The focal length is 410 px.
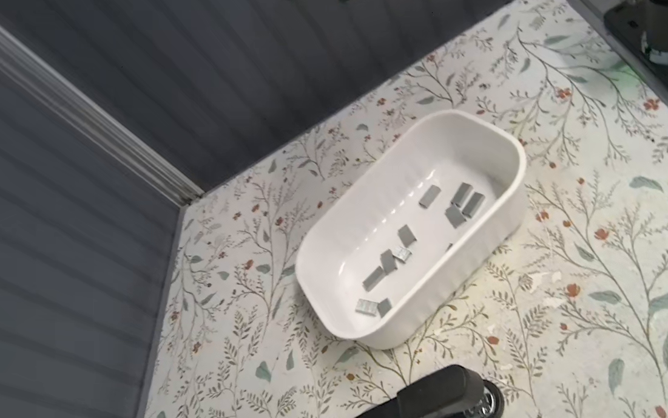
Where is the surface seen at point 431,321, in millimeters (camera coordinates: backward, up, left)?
(-391, -106, -99)

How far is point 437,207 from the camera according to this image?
18.24 inches

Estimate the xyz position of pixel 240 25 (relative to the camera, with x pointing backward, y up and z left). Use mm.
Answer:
(-689, 258, 135)

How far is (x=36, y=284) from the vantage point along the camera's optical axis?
58.4 centimetres

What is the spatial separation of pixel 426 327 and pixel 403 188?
167mm

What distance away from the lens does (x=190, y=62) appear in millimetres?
727

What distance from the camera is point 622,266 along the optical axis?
314 millimetres

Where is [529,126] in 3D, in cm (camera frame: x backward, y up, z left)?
(-45.6, 8.7, -22.7)

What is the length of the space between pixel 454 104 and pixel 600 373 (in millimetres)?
370

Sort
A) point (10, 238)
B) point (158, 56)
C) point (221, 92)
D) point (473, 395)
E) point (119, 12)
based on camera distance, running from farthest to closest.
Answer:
1. point (221, 92)
2. point (158, 56)
3. point (119, 12)
4. point (10, 238)
5. point (473, 395)

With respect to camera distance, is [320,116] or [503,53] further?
[320,116]

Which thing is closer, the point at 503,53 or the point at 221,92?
the point at 503,53

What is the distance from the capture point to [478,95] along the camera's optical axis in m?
0.53

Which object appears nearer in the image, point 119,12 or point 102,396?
point 102,396

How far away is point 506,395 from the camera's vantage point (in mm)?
311

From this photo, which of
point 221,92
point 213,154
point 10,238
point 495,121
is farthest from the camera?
point 213,154

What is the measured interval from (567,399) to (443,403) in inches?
3.94

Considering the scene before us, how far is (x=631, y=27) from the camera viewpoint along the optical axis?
43.8cm

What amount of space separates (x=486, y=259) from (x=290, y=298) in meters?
0.25

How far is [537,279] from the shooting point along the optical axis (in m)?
0.35

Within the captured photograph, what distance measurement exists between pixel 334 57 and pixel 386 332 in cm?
49.9

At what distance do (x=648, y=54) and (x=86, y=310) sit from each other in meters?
0.76

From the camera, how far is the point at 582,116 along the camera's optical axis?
42.1cm
